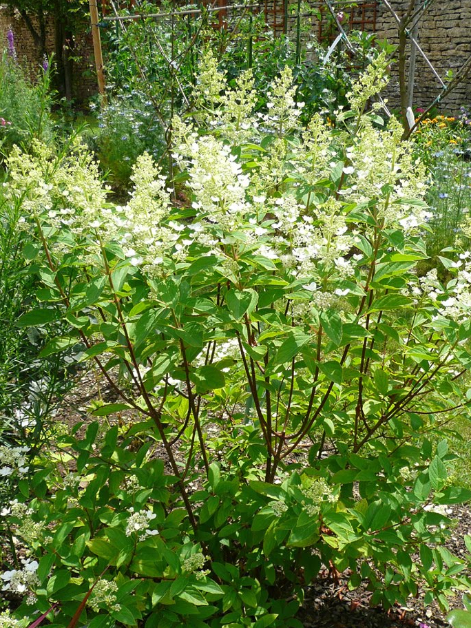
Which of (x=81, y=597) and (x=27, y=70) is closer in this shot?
(x=81, y=597)

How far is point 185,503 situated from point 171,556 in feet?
1.10

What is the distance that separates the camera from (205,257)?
4.37 ft

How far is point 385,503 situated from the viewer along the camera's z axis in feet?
4.82

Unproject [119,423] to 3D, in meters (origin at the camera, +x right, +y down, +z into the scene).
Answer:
(-0.43, 0.41, 2.29)

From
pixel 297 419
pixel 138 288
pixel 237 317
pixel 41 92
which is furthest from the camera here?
pixel 41 92

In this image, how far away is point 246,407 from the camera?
6.42 ft

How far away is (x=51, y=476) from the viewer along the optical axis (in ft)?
5.87

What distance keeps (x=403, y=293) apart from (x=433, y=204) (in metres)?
3.74

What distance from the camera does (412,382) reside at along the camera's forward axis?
5.74 feet

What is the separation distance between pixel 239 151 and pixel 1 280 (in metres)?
0.80

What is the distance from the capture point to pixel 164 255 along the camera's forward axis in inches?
58.0

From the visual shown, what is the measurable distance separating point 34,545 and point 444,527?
1.27m

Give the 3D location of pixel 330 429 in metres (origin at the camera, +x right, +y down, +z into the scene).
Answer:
(0.25, 0.31, 1.60)

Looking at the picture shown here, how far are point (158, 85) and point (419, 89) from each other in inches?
358

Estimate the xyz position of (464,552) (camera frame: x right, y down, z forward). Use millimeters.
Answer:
(875, 912, 2267)

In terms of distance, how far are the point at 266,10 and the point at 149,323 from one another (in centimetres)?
1182

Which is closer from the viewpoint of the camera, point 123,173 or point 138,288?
point 138,288

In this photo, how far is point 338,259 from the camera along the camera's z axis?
1.35 meters

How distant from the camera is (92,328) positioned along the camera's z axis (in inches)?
61.1

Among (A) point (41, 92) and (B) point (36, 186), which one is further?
(A) point (41, 92)

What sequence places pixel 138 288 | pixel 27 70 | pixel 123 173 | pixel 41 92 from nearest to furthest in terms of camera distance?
pixel 138 288, pixel 41 92, pixel 123 173, pixel 27 70

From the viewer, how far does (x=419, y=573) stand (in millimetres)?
1877
